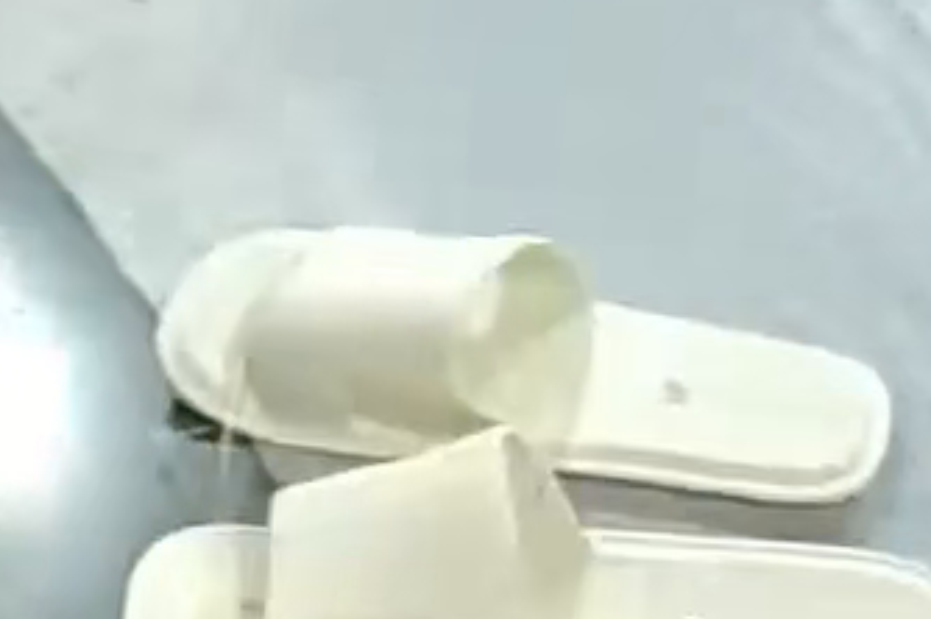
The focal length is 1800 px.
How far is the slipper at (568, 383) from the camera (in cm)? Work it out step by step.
Edge pixels: (158, 313), (891, 397)
Real size parallel to the image plane ≈ 28.4 cm
Apparent size = √((891 - 158)² + (397 - 313)²) = 738 px
Distance = focal length · real size / apparent size = 1800 · 28.4 / 738 = 69.3 cm
